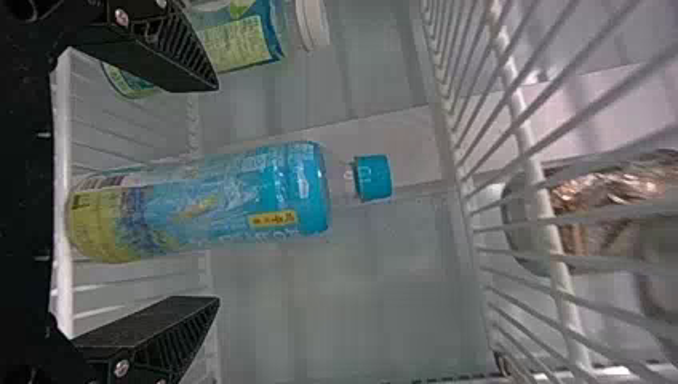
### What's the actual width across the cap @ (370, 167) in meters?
0.022

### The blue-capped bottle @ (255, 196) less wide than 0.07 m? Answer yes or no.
yes

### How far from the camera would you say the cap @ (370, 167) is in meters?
0.221

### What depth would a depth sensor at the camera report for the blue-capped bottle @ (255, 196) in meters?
0.208

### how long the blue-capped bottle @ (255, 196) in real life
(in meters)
0.203

